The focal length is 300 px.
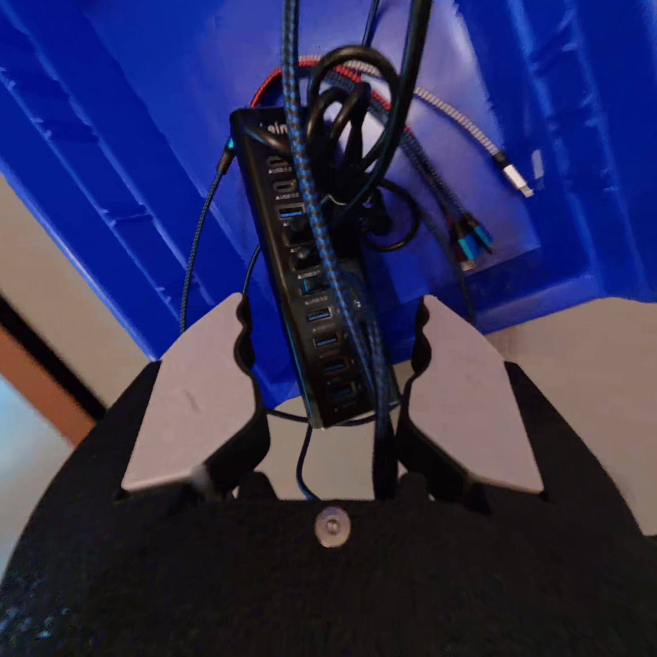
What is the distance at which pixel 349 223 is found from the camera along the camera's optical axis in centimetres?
14.2

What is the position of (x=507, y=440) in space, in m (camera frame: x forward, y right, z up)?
(0.066, 0.040, -0.024)

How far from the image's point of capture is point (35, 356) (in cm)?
36.7

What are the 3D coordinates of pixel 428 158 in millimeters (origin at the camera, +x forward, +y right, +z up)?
(171, 59, 100)

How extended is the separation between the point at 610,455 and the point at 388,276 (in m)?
0.22

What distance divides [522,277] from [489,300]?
2.3 cm

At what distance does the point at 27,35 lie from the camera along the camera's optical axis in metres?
0.15

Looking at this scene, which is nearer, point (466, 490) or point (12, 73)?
point (466, 490)

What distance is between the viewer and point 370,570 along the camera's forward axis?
4.5 cm

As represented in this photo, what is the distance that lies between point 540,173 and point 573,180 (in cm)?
2.4

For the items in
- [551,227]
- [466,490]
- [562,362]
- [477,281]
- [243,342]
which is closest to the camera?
[466,490]

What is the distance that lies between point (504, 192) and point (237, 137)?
0.485ft

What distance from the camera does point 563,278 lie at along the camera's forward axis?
0.467ft

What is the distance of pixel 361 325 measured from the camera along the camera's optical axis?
12.8 centimetres

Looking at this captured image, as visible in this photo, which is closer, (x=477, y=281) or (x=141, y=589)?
(x=141, y=589)

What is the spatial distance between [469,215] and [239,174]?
0.499ft

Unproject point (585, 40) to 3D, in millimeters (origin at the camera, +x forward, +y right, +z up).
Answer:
(85, 77, 87)

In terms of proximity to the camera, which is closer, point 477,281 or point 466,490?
point 466,490

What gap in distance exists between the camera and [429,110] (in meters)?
0.16

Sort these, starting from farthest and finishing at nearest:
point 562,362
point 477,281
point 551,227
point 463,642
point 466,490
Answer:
point 562,362
point 477,281
point 551,227
point 466,490
point 463,642

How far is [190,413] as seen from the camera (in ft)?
0.24

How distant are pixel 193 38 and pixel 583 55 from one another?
202mm

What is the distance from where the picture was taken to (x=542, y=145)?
127 millimetres
